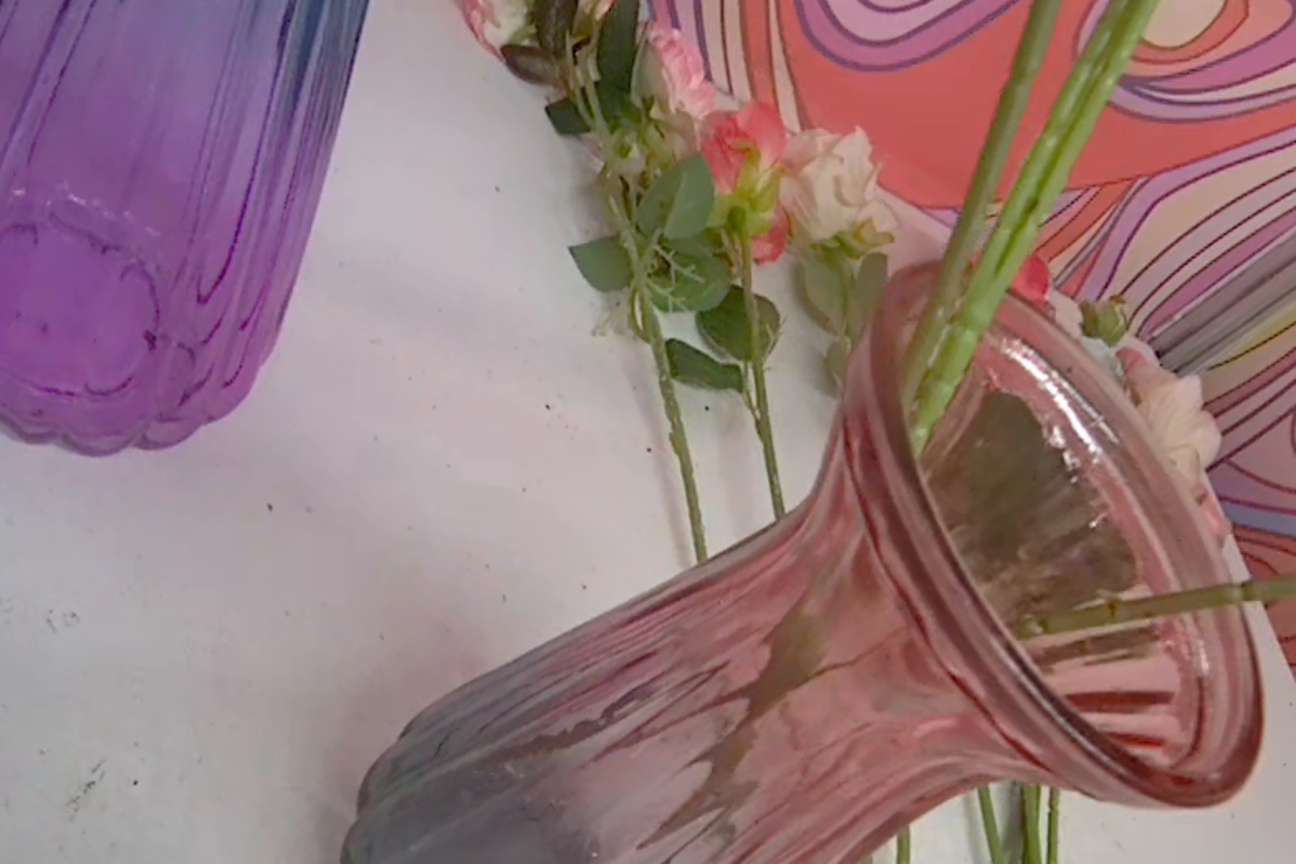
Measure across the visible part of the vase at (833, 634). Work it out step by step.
Real size ~ 21.5 cm
Endpoints: (345, 843), (1180, 487)
Size in the image = sqrt((1180 - 345)**2 + (843 - 487)**2) = 908 px
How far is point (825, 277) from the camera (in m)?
0.60
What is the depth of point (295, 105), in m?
0.26
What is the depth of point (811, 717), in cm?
20.4
